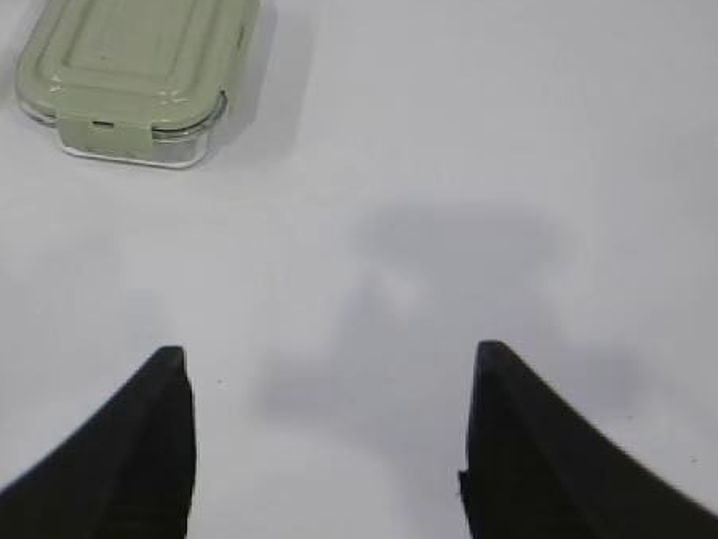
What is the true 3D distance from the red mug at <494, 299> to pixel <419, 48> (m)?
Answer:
red mug not visible
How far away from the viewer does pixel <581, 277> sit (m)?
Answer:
~0.411 metres
